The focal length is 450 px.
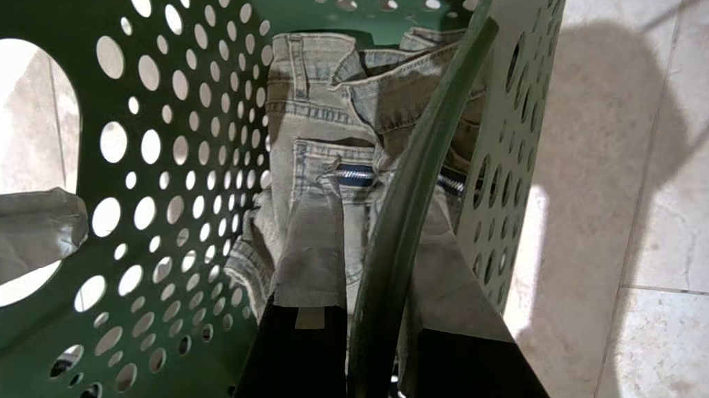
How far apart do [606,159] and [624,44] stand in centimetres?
11.1

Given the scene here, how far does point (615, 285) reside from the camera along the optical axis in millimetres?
484

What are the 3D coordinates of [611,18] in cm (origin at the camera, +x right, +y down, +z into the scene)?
(24.5, -17.3, 44.5)

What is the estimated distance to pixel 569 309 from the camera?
497 mm

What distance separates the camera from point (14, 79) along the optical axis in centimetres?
54.0

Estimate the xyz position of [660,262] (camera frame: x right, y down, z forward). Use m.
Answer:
(0.311, 0.065, 0.473)

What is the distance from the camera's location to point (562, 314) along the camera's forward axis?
19.67 inches

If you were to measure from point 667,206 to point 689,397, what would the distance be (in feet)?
0.693

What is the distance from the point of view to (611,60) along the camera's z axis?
0.452 meters

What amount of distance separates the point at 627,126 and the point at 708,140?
0.071m

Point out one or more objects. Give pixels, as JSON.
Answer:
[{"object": "jeans", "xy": [310, 117]}]

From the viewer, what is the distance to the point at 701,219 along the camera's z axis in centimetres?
46.0

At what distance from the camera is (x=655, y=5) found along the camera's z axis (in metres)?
0.438

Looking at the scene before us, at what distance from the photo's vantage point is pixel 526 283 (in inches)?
19.84

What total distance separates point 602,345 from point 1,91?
78.4 centimetres
